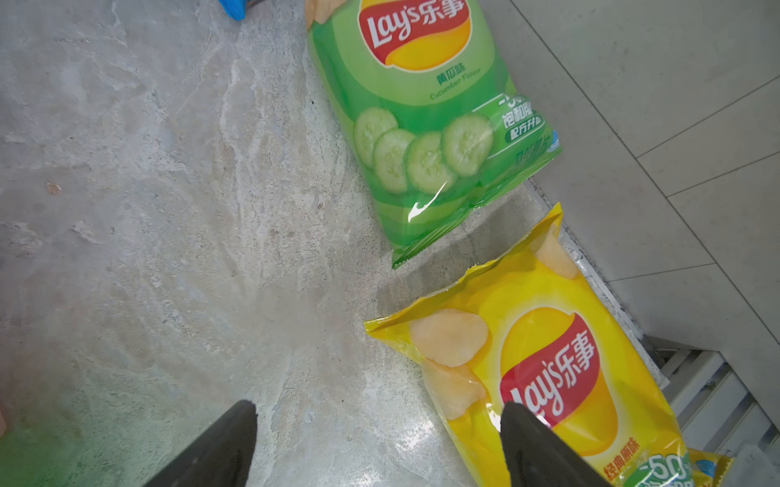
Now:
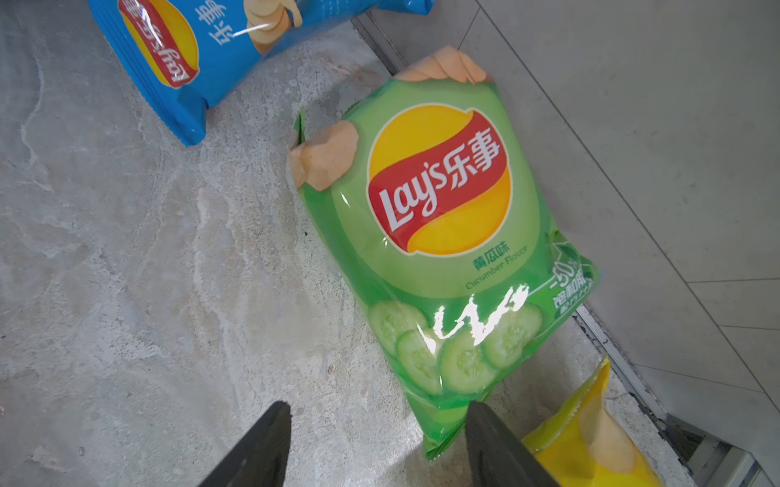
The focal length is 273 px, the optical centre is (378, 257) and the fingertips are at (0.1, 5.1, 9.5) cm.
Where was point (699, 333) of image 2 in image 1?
[654, 215]
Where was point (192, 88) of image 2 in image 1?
out of view
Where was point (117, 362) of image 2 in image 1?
[151, 170]
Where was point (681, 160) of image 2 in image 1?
[614, 29]
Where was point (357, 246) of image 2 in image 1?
[347, 61]
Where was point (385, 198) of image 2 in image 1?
[371, 23]
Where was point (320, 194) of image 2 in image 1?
[323, 26]
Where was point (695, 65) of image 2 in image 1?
out of view
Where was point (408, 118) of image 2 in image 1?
out of view
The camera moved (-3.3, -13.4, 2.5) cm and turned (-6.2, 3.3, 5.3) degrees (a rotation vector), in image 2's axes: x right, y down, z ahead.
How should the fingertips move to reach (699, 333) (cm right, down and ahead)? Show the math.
Match in image 1: (654, 215)
Lens distortion: small
Without the rotation = (654, 215) rotated by (6.2, -3.3, -5.3) degrees = (625, 163)
Parallax in y = 163 − 333 = -170 px
Pixels from centre = 163 − 257 = -94 px
Depth = (focal length × move down − pixels from centre × move ahead) ÷ parallax = (273 × (-13.4) − (-94) × 2.5) ÷ (-170) = (-3658.2 − (-235)) ÷ (-170) = -3423.2 ÷ (-170) = 20.1 cm
Right of the camera ≈ 23.7 cm
Down from the camera ≈ 5.2 cm
From the fingertips = (right, down, depth) − fingertips = (23.7, 5.2, 20.1) − (0.1, 5.1, 9.5) = (23.6, 0.1, 10.6) cm
Between the fingers? no
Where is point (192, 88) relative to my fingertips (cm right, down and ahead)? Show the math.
Match in image 1: out of view, so can't triangulate
Estimated depth ≈ 16.4 cm
Right of the camera ≈ -11.2 cm
Down from the camera ≈ -9.5 cm
From the fingertips = (right, down, depth) − fingertips = (-11.2, -9.5, 16.4) − (0.1, 5.1, 9.5) = (-11.3, -14.6, 6.9) cm
Between the fingers? no
